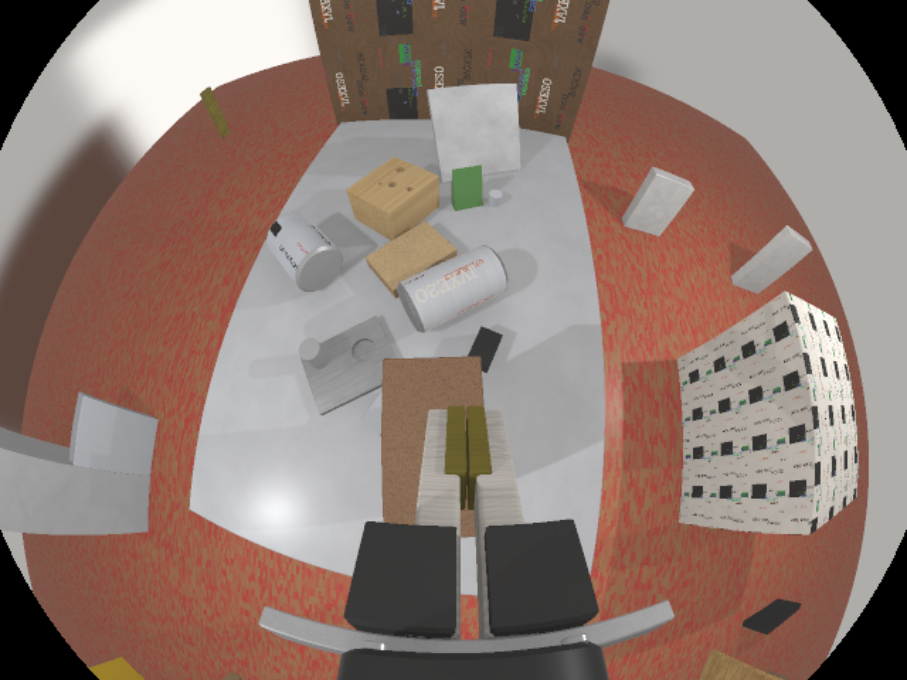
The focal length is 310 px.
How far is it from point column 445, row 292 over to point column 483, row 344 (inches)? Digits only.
2.9
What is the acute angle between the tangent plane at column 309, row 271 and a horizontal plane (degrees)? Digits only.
89
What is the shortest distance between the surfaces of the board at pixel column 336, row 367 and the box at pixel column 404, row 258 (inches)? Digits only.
1.4
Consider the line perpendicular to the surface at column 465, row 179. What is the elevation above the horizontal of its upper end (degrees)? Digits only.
17
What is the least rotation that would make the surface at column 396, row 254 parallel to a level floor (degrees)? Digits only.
0
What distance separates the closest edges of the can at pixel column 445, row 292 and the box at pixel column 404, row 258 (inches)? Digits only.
0.4
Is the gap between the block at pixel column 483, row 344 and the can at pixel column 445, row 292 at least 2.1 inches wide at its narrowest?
No
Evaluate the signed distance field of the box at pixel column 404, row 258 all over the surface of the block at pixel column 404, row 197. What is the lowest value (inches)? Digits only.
0.3
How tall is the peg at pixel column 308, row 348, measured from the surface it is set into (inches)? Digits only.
1.4
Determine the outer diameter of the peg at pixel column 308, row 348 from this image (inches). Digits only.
1.1
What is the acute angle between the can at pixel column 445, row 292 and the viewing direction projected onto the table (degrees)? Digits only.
57
